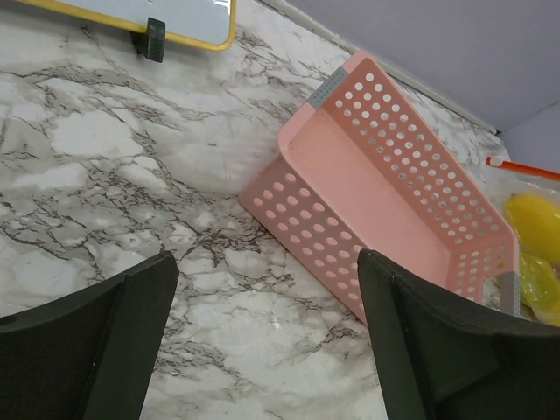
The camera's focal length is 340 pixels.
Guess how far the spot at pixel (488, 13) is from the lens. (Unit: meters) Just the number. 0.531
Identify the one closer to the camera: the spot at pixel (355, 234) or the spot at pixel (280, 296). spot at pixel (355, 234)
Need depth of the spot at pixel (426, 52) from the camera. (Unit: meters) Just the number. 0.589
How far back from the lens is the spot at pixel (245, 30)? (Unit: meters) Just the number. 0.391
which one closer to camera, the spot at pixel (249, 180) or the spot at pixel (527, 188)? spot at pixel (249, 180)
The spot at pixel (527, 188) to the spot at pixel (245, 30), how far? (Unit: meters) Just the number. 0.462
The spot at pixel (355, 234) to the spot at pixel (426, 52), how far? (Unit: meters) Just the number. 0.494
